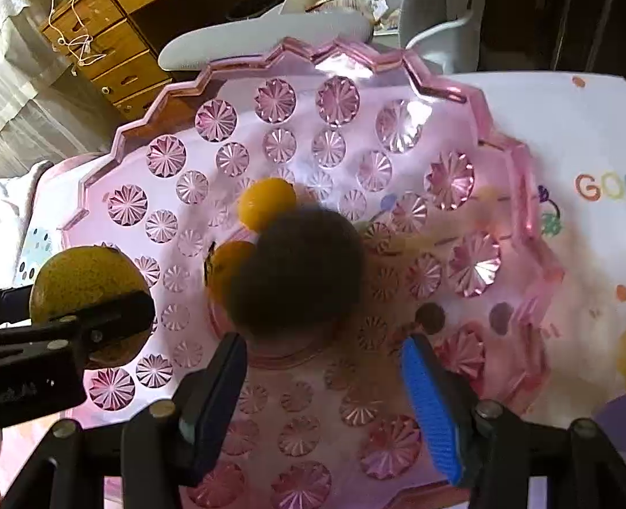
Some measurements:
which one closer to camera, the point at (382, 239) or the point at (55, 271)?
the point at (55, 271)
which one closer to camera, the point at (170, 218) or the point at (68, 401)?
the point at (68, 401)
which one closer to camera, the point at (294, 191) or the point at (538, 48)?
the point at (294, 191)
